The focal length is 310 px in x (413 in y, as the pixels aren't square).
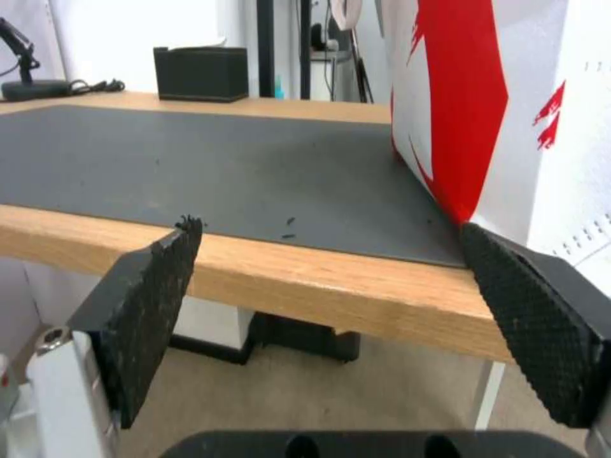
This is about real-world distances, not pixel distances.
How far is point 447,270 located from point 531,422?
3.813 ft

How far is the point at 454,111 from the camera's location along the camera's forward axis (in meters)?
0.207

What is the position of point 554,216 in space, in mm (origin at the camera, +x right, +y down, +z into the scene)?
(141, -6, 175)

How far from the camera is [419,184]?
34.2 cm

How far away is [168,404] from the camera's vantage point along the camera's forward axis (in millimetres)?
1093

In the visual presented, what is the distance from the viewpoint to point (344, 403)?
109.5 cm

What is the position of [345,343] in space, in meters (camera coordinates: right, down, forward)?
(0.150, 0.336, 1.217)

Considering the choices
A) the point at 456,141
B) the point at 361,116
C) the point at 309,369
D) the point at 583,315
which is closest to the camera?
the point at 583,315

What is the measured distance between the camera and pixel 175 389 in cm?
114.1

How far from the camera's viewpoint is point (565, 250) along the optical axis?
182 millimetres

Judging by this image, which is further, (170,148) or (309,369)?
(309,369)

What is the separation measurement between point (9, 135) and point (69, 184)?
11.67 inches

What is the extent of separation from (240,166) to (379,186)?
0.172 m

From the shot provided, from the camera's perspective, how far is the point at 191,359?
1.246 meters

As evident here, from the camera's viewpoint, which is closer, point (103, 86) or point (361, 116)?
point (361, 116)

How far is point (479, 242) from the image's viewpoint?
115 millimetres

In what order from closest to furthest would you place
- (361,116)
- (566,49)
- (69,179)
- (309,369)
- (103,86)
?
(566,49)
(69,179)
(361,116)
(103,86)
(309,369)

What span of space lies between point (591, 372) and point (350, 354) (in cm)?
119.5

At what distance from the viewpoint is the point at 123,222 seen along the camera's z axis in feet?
0.921

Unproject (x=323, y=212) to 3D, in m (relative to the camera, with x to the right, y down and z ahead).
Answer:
(0.015, -0.013, 0.289)

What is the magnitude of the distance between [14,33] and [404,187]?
1011 mm

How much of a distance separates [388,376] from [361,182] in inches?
38.92
